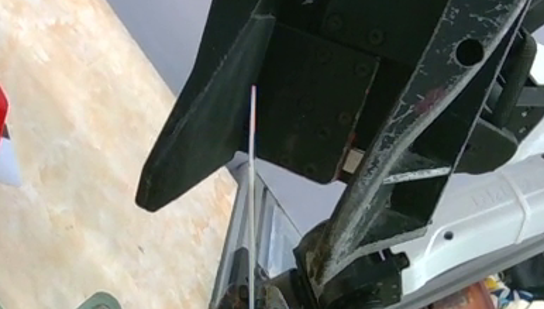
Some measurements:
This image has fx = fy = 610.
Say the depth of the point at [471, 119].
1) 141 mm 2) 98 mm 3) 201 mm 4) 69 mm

3)

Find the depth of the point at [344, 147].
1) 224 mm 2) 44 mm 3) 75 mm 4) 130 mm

1)

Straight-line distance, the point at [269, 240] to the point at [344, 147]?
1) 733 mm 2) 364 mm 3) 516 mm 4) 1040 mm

3)

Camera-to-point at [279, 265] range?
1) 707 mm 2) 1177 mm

1)

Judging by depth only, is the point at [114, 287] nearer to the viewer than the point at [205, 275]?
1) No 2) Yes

2)

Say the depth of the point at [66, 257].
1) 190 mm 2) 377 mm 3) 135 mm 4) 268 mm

2)

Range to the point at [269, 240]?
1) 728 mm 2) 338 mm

1)

